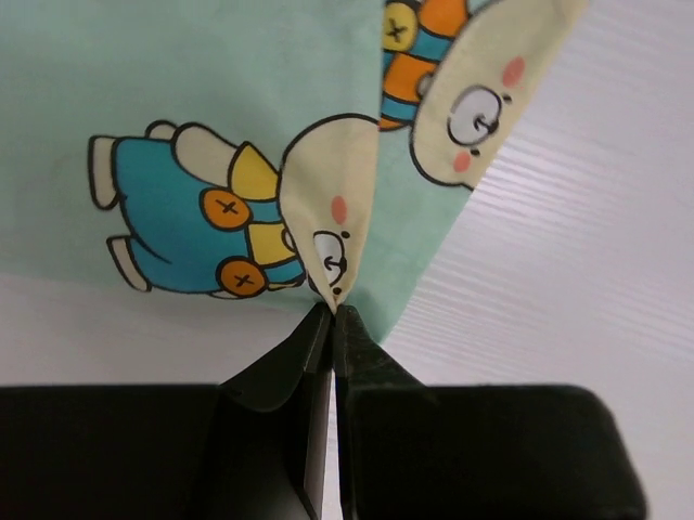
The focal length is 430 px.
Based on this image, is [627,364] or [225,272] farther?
[627,364]

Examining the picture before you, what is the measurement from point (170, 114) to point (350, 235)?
66 mm

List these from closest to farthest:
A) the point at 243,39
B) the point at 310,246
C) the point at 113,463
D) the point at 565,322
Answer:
the point at 113,463 → the point at 243,39 → the point at 310,246 → the point at 565,322

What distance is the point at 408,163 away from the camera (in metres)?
0.14

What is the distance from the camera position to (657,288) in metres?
0.17

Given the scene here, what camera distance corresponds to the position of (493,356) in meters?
0.17

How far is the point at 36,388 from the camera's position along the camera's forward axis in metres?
0.03

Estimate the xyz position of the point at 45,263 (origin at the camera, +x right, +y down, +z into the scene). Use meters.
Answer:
(-0.101, -0.001, 0.138)

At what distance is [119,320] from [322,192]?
3.28 inches

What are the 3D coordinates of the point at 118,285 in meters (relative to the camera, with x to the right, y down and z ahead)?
(-0.078, 0.007, 0.143)

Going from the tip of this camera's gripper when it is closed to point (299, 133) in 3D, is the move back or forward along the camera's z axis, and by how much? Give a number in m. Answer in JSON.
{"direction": "back", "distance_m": 0.021}

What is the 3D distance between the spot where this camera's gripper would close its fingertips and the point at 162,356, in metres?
0.06

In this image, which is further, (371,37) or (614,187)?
(614,187)

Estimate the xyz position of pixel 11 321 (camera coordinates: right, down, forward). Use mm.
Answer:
(-114, 19, 141)

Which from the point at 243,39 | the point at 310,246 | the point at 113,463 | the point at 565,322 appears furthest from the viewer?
the point at 565,322

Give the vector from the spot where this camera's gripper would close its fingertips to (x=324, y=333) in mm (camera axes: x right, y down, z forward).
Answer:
(-1, 2, -35)

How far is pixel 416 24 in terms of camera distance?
119 millimetres

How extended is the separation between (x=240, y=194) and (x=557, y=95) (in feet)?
0.37

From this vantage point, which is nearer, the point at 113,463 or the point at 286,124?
the point at 113,463

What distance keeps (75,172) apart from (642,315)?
214 millimetres

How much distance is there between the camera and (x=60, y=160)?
0.13m

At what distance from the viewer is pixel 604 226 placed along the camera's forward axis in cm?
16.0

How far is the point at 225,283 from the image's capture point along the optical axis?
145 millimetres

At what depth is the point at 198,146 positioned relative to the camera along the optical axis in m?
0.13

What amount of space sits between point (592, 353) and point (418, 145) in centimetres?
11.4

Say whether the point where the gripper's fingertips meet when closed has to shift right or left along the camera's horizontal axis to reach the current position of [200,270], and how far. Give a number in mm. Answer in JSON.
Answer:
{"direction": "left", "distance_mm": 45}

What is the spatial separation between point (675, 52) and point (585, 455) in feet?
0.57
